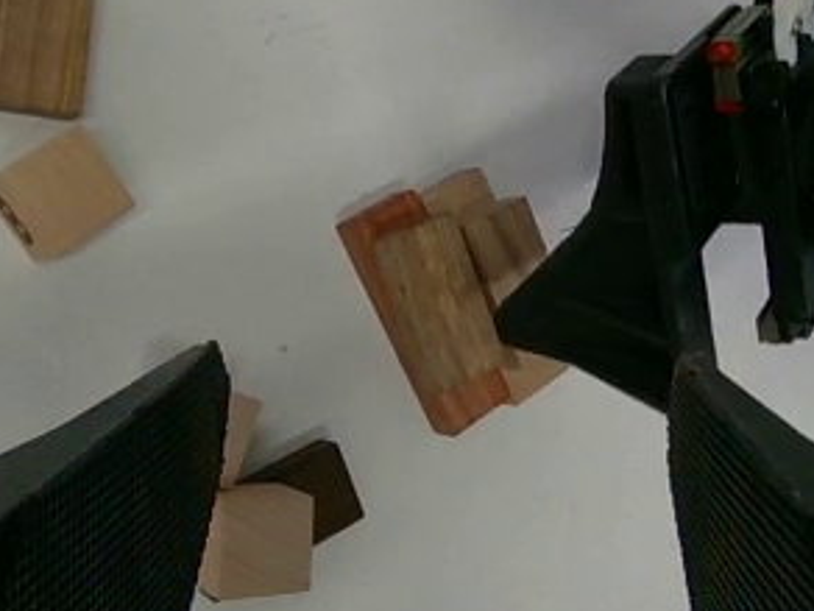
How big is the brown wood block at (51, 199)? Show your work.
Real size ~ 3.5 cm
Edges: (9, 228), (107, 163)
Apparent size = sqrt((107 - 9)**2 + (228 - 163)**2) = 118 px
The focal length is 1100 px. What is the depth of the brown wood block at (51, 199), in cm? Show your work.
Distance from the camera = focal length * real size / apparent size = 1100 * 3.5 / 118 = 32.6 cm
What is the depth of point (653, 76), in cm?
26.3
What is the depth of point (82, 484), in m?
0.099
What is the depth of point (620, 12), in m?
0.479
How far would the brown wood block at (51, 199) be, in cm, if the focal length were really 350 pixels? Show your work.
Distance from the camera = focal length * real size / apparent size = 350 * 3.5 / 118 = 10.4 cm
